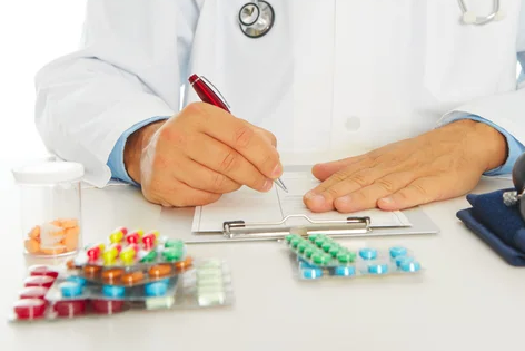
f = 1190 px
> 600 millimetres: is the blister pack @ x=346, y=260 farther than that from the camera?
(1) No
(2) Yes
(2)
> 2300 millimetres — is the clipboard clip closer than that to the camera?
(1) Yes
(2) No
(1)
> What depth does the camera see the red pen at?
(1) 363 millimetres
(2) 633 millimetres
(3) 1103 millimetres
(3)
